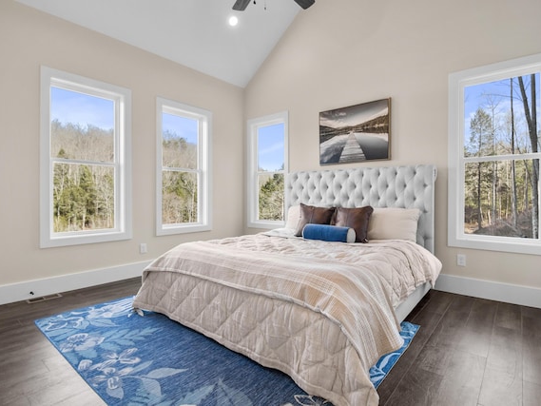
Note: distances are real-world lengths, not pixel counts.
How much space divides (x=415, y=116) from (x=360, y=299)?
269 cm

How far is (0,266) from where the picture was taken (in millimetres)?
2981

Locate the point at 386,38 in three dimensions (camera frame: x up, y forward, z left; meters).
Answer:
(2.03, 3.68, -1.43)

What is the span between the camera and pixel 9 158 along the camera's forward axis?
3023 mm

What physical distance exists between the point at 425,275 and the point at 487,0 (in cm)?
285

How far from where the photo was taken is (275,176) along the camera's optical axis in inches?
196

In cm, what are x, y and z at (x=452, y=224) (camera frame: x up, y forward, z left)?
(-24, 326, -200)

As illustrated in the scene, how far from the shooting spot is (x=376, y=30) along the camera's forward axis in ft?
12.4

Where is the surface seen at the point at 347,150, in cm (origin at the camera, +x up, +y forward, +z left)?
(70, 403, -104)

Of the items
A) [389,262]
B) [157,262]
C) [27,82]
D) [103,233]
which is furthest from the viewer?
[103,233]

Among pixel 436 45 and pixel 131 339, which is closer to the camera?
pixel 131 339

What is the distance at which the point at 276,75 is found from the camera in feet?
15.8

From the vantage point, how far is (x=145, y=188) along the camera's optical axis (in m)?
4.07

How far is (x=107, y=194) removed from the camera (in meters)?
3.84

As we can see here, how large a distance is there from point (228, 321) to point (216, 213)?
302cm

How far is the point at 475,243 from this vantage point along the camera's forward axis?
3.11 metres

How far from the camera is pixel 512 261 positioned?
115 inches

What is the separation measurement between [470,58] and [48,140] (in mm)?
4536

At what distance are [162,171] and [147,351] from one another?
2.73 m

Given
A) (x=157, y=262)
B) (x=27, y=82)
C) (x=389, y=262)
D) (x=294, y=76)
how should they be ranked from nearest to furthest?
(x=389, y=262)
(x=157, y=262)
(x=27, y=82)
(x=294, y=76)

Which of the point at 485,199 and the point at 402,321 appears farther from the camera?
the point at 485,199

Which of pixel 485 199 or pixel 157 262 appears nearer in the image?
pixel 157 262

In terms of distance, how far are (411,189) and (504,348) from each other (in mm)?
1770
